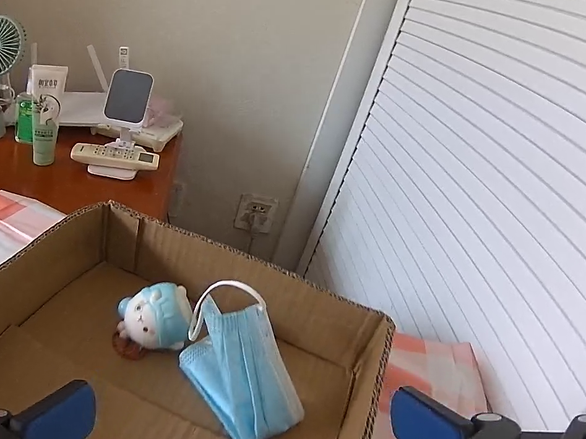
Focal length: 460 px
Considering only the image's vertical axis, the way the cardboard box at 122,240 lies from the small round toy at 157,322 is up.
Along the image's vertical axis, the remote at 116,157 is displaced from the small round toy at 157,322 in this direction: up.
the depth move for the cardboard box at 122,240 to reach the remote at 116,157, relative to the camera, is farther
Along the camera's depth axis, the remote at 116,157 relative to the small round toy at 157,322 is farther.
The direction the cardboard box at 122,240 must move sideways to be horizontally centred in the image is right.
